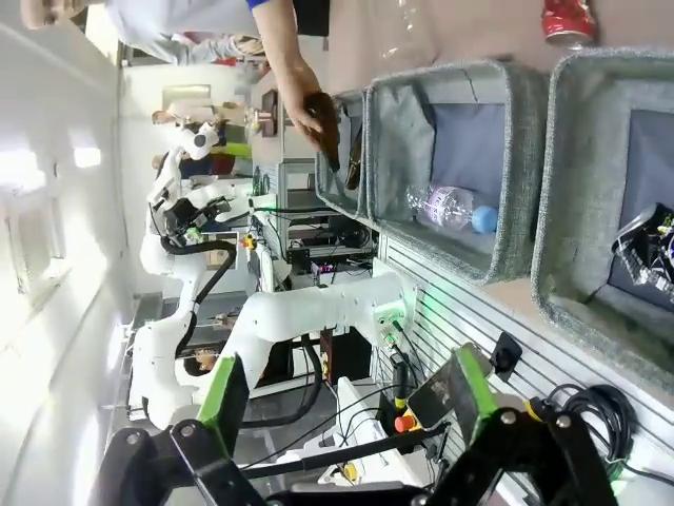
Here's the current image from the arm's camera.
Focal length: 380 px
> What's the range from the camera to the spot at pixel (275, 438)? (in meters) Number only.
2.767
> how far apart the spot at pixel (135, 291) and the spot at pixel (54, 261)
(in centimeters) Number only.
242.0
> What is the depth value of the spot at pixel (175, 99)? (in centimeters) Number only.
441.1
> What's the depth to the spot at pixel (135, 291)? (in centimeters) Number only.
474.3
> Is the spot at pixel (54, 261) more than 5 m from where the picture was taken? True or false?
False.
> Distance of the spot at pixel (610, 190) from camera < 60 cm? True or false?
True.
